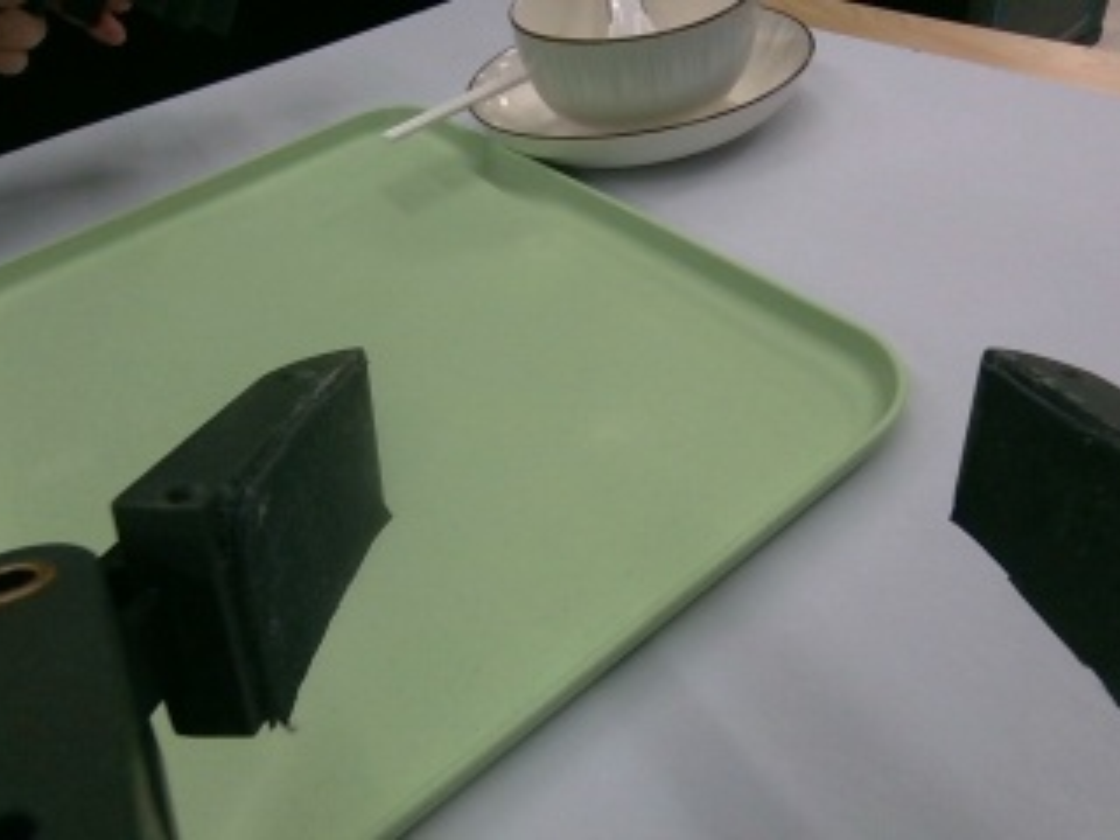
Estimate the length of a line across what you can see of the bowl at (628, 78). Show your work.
Real span ≈ 9.9 cm
Edges: (526, 63), (743, 63)
Span in pixels = 743 − 526 = 217 px
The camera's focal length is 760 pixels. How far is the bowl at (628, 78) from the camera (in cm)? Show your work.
Depth = focal length × real span / span in pixels = 760 × 9.9 / 217 = 34.7 cm
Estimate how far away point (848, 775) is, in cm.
16.2
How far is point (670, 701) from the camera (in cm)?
18.1
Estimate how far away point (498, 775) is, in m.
0.174
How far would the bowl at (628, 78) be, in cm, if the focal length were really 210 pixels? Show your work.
Depth = focal length × real span / span in pixels = 210 × 9.9 / 217 = 9.6 cm
